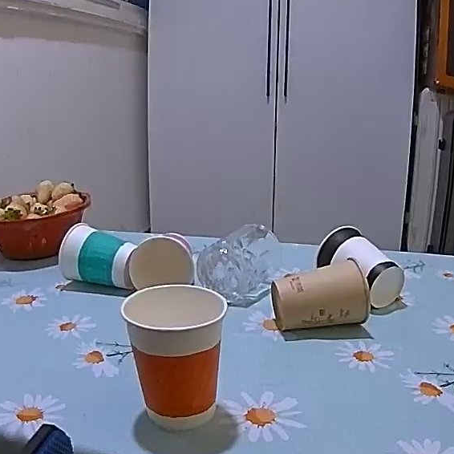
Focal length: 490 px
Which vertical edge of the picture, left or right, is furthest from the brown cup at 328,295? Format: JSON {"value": "left"}
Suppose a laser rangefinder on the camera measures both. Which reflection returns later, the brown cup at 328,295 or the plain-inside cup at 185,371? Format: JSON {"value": "the brown cup"}
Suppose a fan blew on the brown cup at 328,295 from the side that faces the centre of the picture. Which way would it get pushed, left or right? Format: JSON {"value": "right"}
